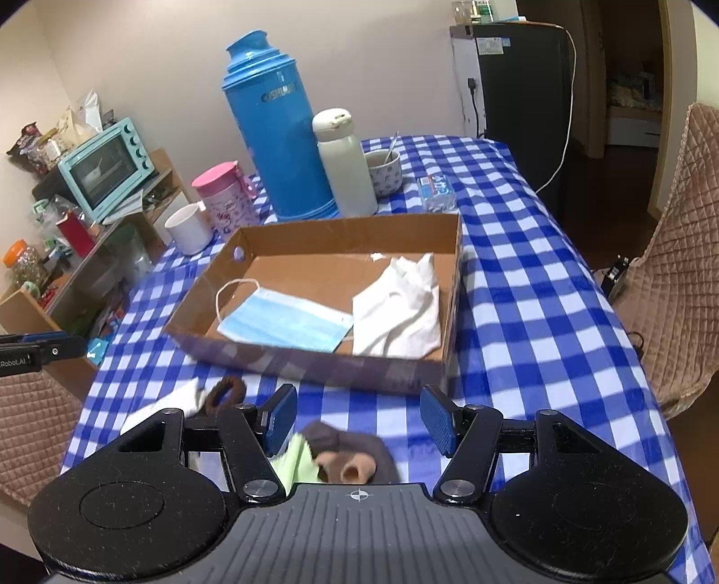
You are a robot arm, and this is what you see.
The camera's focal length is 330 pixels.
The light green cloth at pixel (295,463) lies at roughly 0.238 meters from the camera.
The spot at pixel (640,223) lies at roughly 1.406 meters from the camera.
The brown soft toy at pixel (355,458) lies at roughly 0.237 meters from the camera.
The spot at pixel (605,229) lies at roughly 1.444 meters from the camera.
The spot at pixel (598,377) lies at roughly 0.265 meters from the camera.
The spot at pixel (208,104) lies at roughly 1.041 meters from the camera.
